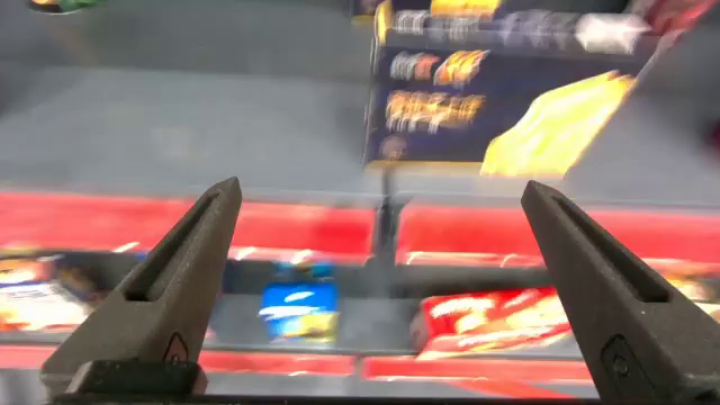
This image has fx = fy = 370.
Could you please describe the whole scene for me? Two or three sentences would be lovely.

Two dark gripper fingers reach in from the bottom of the photo toward a blurry grey surface with glossy red strips running across it. Several colourful packages sit in compartments between the strips. A dark item with bright yellow and white markings lies further back.

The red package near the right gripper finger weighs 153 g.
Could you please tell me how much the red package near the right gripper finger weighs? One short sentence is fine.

The red package weighs 153 g.

Please tell me the depth of the point at (495, 101) as seen from the camera. Report lengths in cm.

~23.6cm.

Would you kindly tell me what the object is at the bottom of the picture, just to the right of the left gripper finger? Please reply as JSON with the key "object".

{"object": "small blue package with some yellow on it"}

